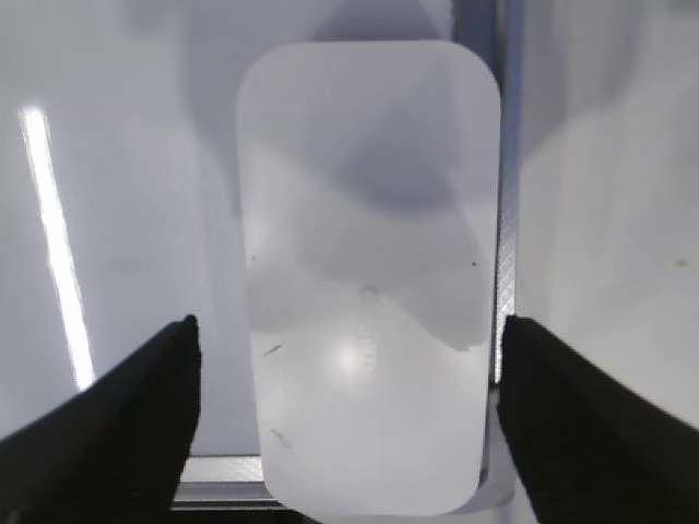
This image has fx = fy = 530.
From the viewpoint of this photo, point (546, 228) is 17.0 cm away.
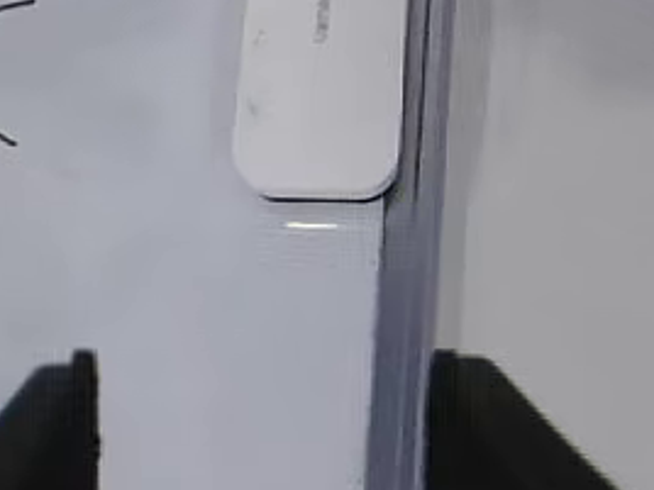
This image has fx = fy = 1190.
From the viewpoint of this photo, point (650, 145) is 45.6 cm away.
